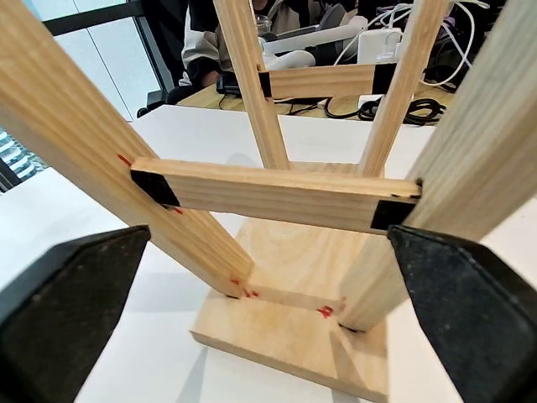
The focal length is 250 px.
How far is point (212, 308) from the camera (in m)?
0.21
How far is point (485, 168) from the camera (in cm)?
6.7
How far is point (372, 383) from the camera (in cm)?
15.9
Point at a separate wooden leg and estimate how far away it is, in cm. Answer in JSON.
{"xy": [53, 109], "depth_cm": 8.7}
